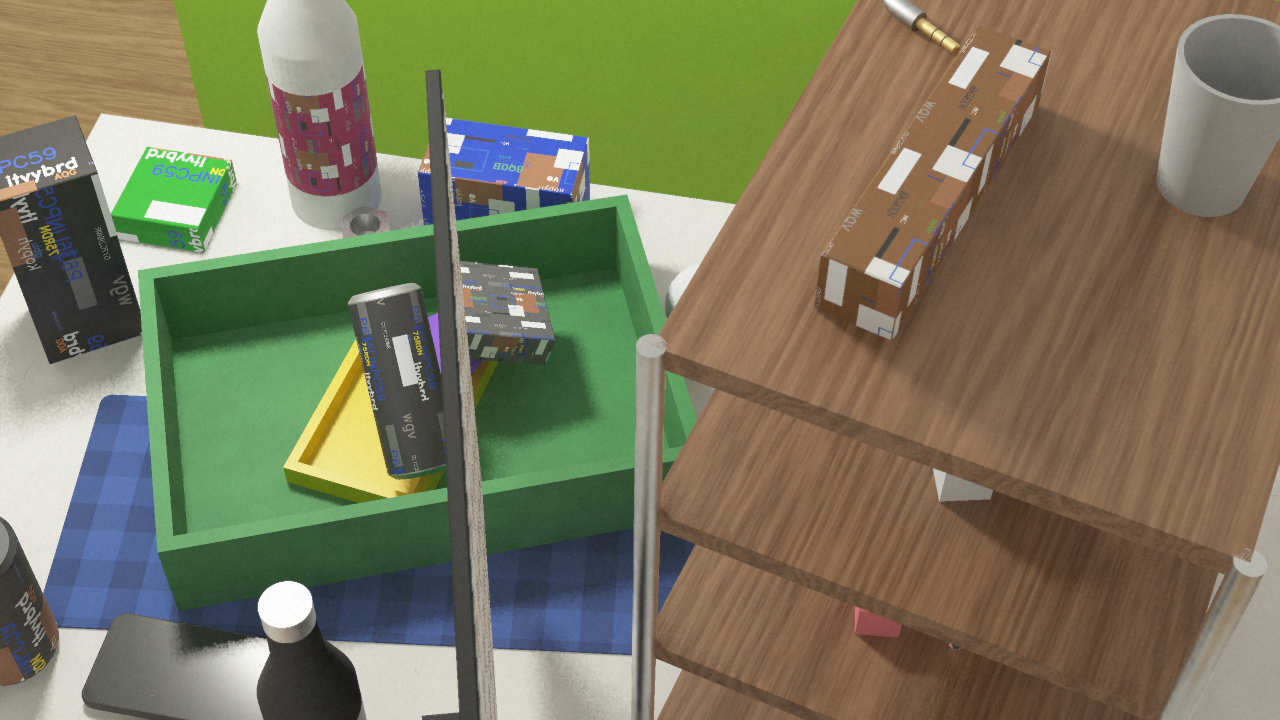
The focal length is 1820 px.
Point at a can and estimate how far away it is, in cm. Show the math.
Location: (401, 378)
Edges: (383, 289), (425, 475)
Size in the image = sqrt((425 - 383)**2 + (475 - 289)**2) = 191 px
Physical size ~ 13.4 cm
Depth = focal length * physical size / size in the image = 1820 * 13.4 / 191 = 127.7 cm
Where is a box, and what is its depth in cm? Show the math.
Location: (174, 199)
Edges: (123, 190), (224, 207)
Size in the image = sqrt((224 - 123)**2 + (207 - 190)**2) = 102 px
Physical size ~ 8.3 cm
Depth = focal length * physical size / size in the image = 1820 * 8.3 / 102 = 148.1 cm
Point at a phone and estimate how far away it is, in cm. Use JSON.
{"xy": [176, 671], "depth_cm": 123.8}
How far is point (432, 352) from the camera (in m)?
1.293
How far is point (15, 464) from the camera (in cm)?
135.8
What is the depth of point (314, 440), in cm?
135.5
